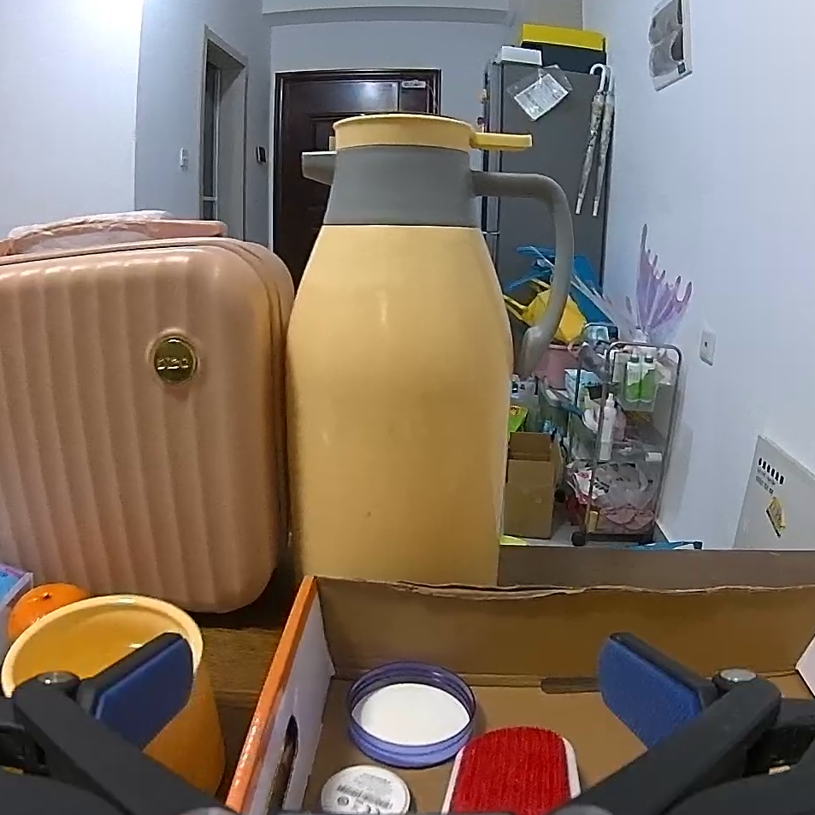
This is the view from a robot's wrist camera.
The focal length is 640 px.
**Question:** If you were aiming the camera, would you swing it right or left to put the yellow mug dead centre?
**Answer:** Left.

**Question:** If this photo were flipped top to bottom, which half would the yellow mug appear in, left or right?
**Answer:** Left.

